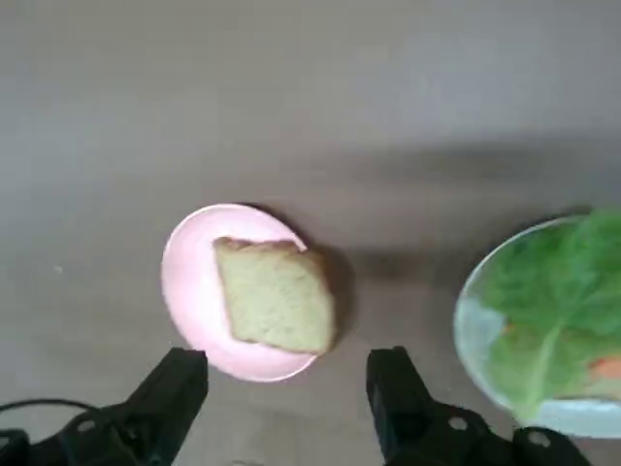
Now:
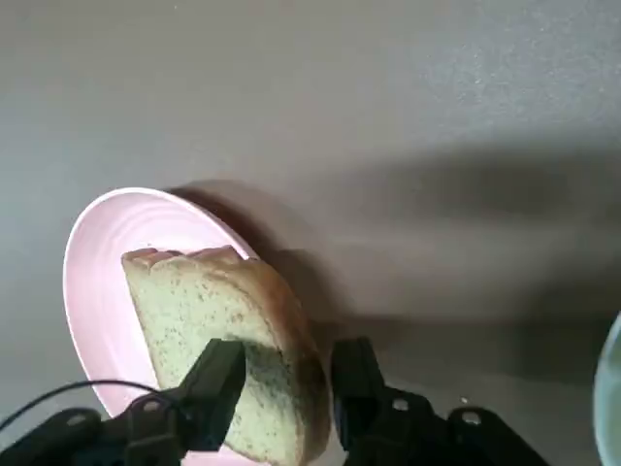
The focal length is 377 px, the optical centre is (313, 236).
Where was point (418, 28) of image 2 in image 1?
[396, 149]
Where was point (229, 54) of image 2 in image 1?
[295, 137]
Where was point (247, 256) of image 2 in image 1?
[303, 248]
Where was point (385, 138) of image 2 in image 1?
[376, 195]
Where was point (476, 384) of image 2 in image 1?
[409, 314]
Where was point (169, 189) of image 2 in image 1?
[243, 202]
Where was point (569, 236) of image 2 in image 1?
[452, 249]
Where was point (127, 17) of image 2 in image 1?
[228, 101]
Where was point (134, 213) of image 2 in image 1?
[224, 216]
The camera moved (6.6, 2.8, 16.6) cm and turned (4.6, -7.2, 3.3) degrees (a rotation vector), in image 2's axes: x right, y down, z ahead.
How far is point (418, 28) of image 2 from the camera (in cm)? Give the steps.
In image 1: (396, 149)
Lens distortion: small
Without the rotation = (396, 149) rotated by (-4.6, 7.2, -3.3) degrees = (441, 172)
Disparity in y = 172 - 28 = 144 px
Pixels from centre = 172 - 236 = -64 px
Depth = (focal length × move down - pixels from centre × move ahead) / disparity = (377 × 2.8 - (-64) × 16.6) / 144 = (1055.6 - (-1062.4)) / 144 = 2118 / 144 = 14.7 cm
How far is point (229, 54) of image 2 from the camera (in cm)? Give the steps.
In image 1: (295, 137)
Lens distortion: small
Without the rotation = (295, 137) rotated by (-4.6, 7.2, -3.3) degrees = (338, 169)
Disparity in y = 169 - 54 = 115 px
Pixels from centre = 169 - 236 = -67 px
Depth = (focal length × move down - pixels from centre × move ahead) / disparity = (377 × 2.8 - (-67) × 16.6) / 115 = (1055.6 - (-1112.2)) / 115 = 2167.8 / 115 = 18.9 cm
